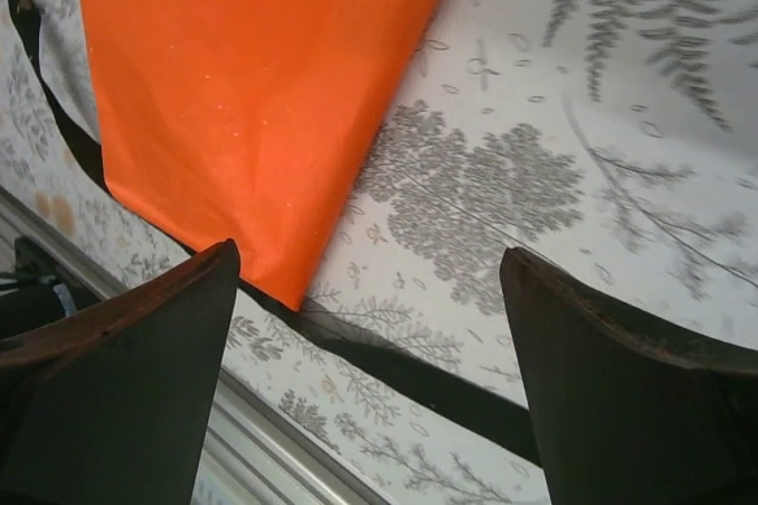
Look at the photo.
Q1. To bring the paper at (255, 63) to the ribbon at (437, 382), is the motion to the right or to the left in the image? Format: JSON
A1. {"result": "right"}

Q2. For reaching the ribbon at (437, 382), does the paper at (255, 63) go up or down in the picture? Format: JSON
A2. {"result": "down"}

